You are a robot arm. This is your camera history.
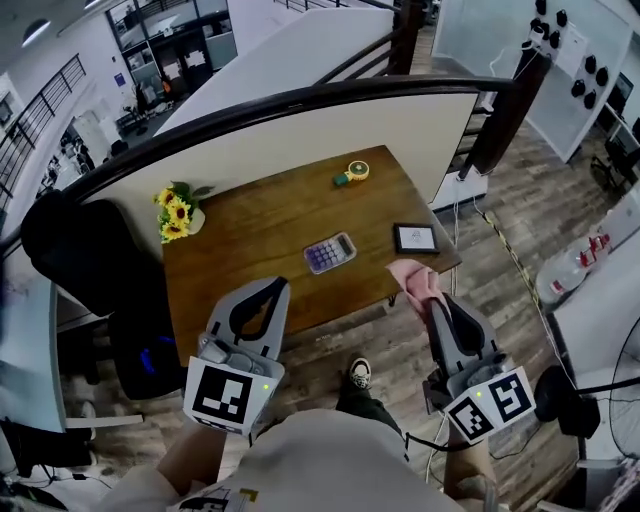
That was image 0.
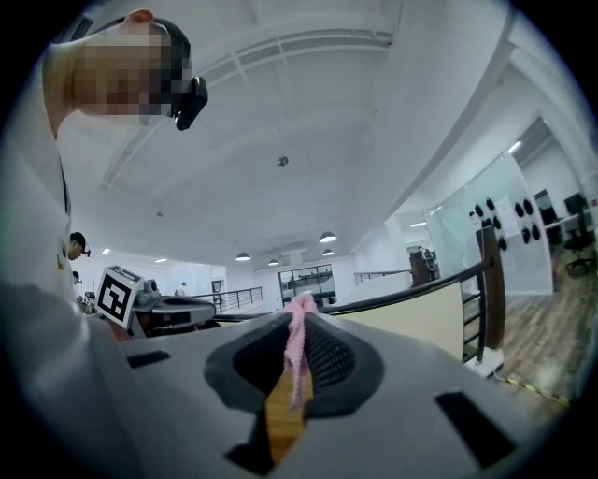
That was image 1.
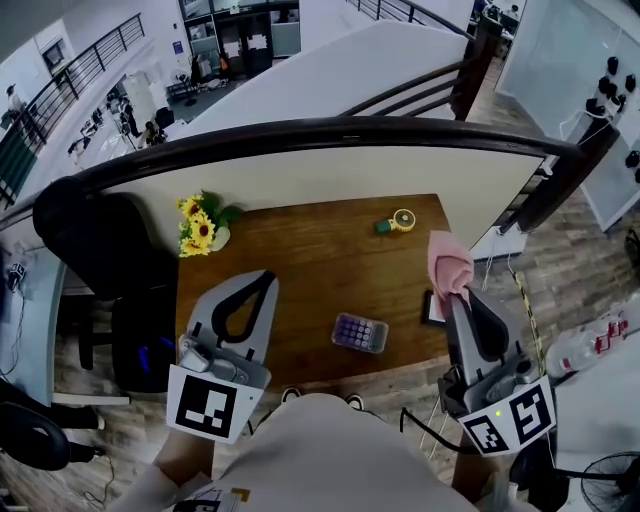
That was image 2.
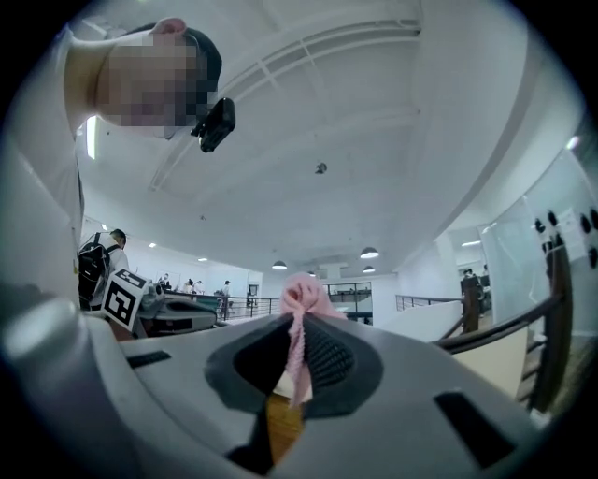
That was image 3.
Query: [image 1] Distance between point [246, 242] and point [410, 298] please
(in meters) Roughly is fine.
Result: 5.9m.
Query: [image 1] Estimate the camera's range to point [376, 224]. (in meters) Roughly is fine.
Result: 3.4m.
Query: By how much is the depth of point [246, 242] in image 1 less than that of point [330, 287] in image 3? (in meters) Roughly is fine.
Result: 1.2m.
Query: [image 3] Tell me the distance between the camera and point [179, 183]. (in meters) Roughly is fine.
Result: 2.6m.
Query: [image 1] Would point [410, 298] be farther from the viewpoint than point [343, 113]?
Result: No.
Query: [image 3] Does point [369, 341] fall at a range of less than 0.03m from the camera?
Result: No.
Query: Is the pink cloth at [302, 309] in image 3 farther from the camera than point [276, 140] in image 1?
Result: No.
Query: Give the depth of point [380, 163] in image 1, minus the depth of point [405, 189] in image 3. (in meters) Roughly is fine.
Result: -0.5m.
